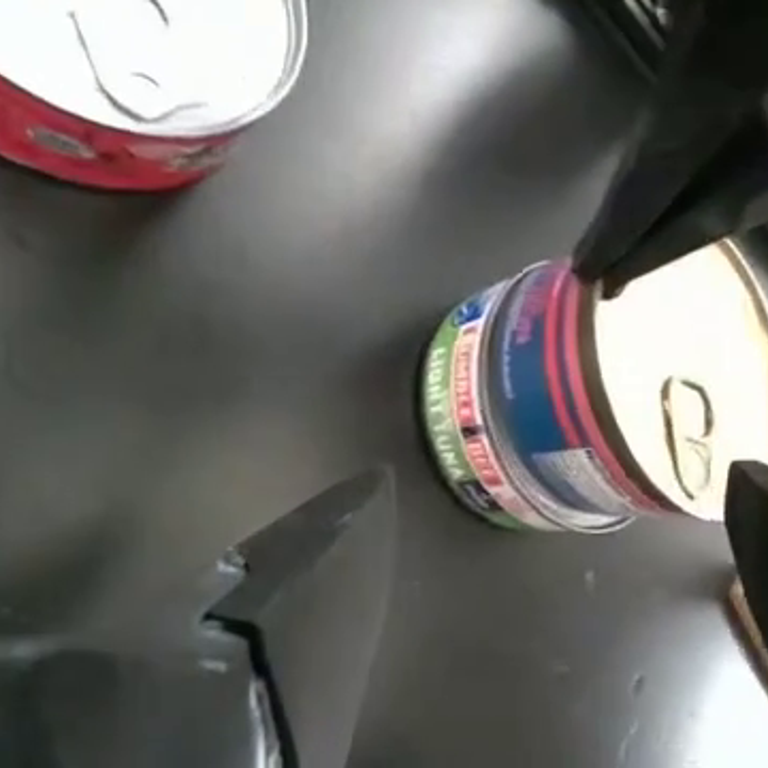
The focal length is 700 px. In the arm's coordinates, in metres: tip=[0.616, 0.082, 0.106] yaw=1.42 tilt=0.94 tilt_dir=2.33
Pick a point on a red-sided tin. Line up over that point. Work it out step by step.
Red-sided tin: at (105, 75)
Where the gripper would land: (279, 550)
Gap right in the picture ~ -0.065 m
Gap up in the picture ~ 0.088 m
Picture right, in the arm's axes = (cos(yaw), sin(yaw)) = (cos(1.42), sin(1.42)) = (0.150, 0.989)
Picture up, in the arm's axes = (-sin(yaw), cos(yaw)) = (-0.989, 0.150)
Move = gap right * picture right + gap up * picture up = -0.065 * (0.150, 0.989) + 0.088 * (-0.989, 0.150) = (-0.097, -0.051) m
New position = tip + move = (0.616, 0.082) + (-0.097, -0.051) = (0.519, 0.031) m
Length of the move = sqrt((-0.097)**2 + (-0.051)**2) = 0.110 m
Already lined up (within 0.02 m)? 0.110 >= 0.02, so no
